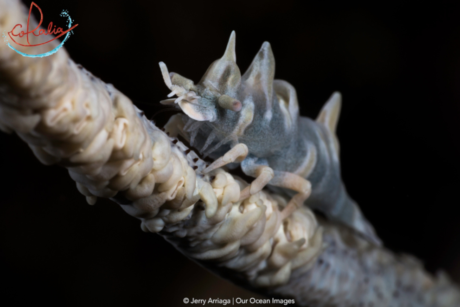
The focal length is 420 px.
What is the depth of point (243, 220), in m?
0.020
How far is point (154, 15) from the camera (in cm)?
2.6
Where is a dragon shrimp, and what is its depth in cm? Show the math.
Pixel: (265, 133)
Edges: (161, 62), (380, 241)
Size in the image = √((380 - 161)² + (241 - 62)²) = 283 px
Physical size ≈ 1.5 cm
Depth = focal length × physical size / size in the image = 420 × 1.5 / 283 = 2.2 cm
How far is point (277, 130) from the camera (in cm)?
2.3
